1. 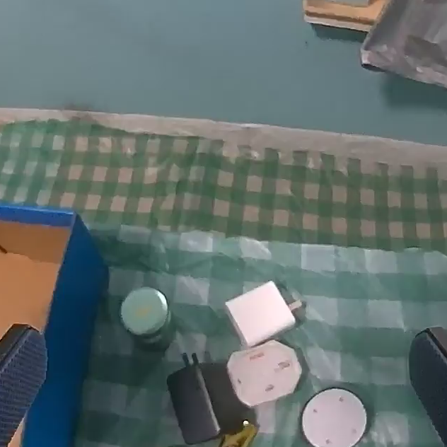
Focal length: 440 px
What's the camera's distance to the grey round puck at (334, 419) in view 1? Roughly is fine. about 33 cm
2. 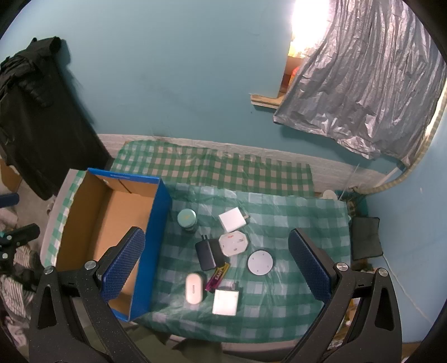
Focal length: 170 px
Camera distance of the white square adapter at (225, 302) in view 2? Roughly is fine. about 29 cm
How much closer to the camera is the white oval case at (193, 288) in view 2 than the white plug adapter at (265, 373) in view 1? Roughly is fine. 5 cm
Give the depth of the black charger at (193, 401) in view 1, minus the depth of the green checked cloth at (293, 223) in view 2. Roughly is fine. -7 cm
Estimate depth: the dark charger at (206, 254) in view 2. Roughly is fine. about 33 cm
